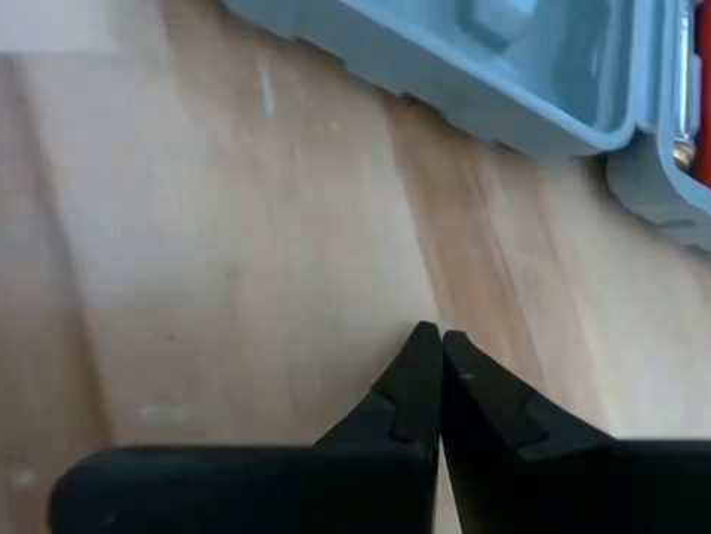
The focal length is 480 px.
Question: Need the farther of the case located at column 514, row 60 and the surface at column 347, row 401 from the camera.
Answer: case located at column 514, row 60

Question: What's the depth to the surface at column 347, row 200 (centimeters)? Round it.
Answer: 11

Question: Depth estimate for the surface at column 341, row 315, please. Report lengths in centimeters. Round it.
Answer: 11

